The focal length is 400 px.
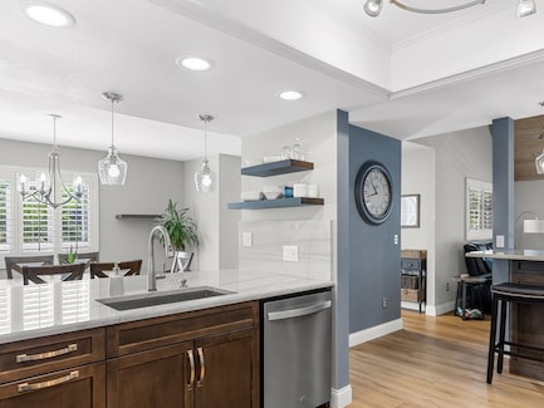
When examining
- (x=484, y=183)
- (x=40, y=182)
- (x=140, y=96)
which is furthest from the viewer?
(x=484, y=183)

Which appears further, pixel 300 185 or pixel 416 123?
pixel 416 123

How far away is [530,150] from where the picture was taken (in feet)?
23.0

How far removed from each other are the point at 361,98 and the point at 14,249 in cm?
527

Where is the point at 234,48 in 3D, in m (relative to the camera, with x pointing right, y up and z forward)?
(-0.18, 0.79, 2.11)

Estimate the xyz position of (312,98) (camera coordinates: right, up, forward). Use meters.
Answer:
(0.29, 0.73, 2.83)

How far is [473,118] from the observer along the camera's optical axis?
11.7 feet

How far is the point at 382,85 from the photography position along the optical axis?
275cm

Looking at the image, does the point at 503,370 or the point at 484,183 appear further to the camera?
the point at 484,183

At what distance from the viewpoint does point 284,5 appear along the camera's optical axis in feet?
6.98

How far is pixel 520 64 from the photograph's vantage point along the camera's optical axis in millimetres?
2262

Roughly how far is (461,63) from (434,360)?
2672 mm

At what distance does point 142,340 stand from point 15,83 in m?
1.87

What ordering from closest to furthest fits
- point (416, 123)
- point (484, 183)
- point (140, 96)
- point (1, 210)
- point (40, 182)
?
point (140, 96), point (416, 123), point (40, 182), point (1, 210), point (484, 183)

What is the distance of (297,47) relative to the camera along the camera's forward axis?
2175mm

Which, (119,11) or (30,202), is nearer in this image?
(119,11)

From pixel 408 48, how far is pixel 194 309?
86.6 inches

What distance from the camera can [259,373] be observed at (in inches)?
94.9

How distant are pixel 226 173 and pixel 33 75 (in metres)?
4.49

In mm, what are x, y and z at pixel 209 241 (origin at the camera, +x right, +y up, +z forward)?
(-1089, -676, 7151)

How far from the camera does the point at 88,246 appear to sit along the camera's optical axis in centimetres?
645

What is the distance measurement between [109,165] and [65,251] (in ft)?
12.3

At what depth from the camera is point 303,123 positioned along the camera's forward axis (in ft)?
11.0
